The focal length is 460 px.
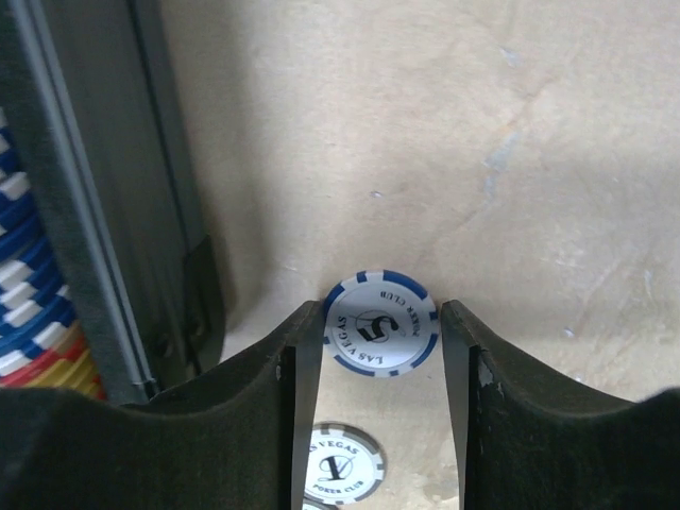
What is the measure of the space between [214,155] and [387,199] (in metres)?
0.053

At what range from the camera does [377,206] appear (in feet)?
0.462

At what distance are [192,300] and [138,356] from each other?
26 mm

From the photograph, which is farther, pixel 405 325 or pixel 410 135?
pixel 405 325

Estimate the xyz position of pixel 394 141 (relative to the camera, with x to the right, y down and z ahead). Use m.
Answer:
(0.016, -0.033, 0.133)

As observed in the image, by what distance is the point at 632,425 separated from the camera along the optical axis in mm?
38

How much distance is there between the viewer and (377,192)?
0.139 metres

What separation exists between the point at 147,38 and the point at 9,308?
0.069m

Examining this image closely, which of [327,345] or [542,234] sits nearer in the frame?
[542,234]

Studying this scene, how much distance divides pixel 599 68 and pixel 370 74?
6.2 cm

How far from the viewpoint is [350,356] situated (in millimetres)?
160

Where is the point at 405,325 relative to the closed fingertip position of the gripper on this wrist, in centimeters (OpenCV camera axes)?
(0.8, 0.6, 0.5)

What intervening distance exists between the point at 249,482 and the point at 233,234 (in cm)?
9.2

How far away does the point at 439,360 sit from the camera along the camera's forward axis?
0.158 metres

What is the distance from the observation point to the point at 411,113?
12.9cm

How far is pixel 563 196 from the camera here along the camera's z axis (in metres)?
0.132

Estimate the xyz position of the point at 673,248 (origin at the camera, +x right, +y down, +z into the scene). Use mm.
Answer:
(103, -2, 133)

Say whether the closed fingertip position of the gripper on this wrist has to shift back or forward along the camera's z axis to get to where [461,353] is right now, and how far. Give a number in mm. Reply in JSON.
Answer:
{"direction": "back", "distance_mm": 42}

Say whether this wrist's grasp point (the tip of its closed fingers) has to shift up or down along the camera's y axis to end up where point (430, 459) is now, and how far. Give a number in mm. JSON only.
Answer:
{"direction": "down", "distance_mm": 62}

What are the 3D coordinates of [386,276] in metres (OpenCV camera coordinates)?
(0.015, 0.007, 0.149)

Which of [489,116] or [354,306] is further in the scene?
[354,306]

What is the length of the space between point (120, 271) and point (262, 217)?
0.053 metres

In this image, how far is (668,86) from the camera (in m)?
0.117

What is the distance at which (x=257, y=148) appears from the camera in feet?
0.457

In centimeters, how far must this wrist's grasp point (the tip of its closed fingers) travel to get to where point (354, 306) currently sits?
1.0
